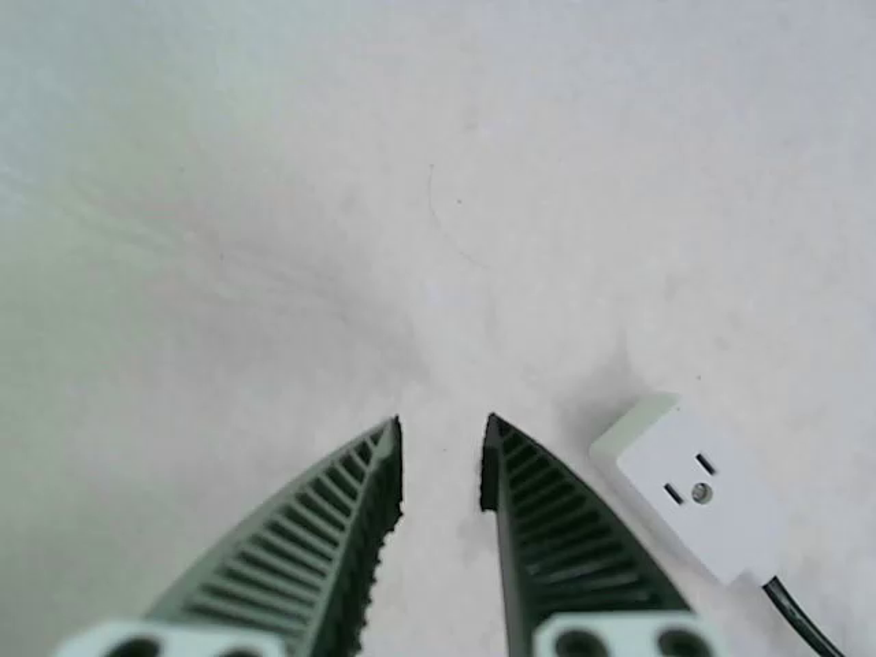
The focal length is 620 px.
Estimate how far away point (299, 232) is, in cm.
17.1
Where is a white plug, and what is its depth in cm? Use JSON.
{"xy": [694, 489], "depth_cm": 15.9}
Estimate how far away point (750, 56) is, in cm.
17.7
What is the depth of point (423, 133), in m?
0.174
